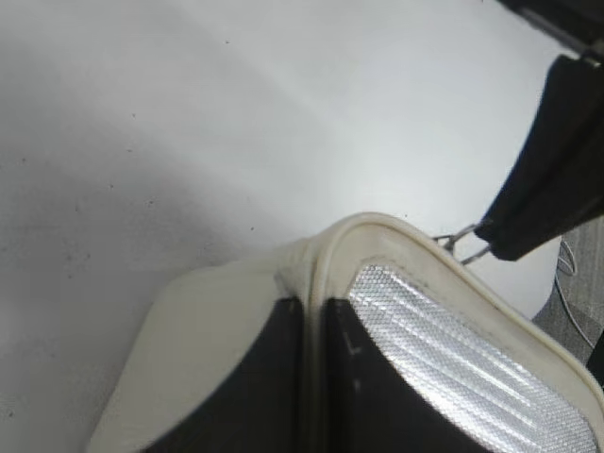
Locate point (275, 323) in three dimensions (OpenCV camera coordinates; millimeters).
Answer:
(-6, 25, 103)

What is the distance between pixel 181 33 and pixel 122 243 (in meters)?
0.125

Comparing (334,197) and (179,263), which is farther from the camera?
(334,197)

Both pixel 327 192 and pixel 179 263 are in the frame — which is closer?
pixel 179 263

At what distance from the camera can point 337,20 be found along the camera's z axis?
32.7 cm

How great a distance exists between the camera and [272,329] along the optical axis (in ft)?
0.326

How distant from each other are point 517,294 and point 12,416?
1.086ft

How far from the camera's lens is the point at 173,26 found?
267 mm

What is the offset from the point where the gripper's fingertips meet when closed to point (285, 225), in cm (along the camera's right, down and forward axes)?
(-1.3, -2.7, 15.6)

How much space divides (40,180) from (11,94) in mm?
43

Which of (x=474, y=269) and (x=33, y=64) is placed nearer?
(x=33, y=64)

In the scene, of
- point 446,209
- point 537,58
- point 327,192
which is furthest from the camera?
point 537,58

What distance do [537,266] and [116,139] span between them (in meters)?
0.326

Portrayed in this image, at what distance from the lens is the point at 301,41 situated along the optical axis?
0.309 m

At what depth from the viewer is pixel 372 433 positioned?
0.065m

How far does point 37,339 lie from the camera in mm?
207

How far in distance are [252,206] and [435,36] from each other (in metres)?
0.220

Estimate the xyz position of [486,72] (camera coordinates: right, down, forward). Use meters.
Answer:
(0.156, -0.118, 0.397)

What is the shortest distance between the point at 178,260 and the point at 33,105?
10.2cm

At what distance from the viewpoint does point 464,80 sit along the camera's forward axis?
38.1cm

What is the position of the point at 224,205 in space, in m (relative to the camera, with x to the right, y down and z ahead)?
(-0.044, -0.003, 0.260)

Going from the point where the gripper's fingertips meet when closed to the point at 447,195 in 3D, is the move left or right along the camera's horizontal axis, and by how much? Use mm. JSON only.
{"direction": "right", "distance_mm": 106}

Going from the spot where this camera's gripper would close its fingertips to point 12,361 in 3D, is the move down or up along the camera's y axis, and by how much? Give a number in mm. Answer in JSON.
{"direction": "down", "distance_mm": 30}

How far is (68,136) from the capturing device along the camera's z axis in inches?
9.02

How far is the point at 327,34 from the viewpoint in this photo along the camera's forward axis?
321mm

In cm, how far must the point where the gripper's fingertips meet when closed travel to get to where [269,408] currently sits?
4.8

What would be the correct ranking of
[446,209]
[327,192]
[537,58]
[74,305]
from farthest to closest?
[537,58] > [446,209] > [327,192] > [74,305]
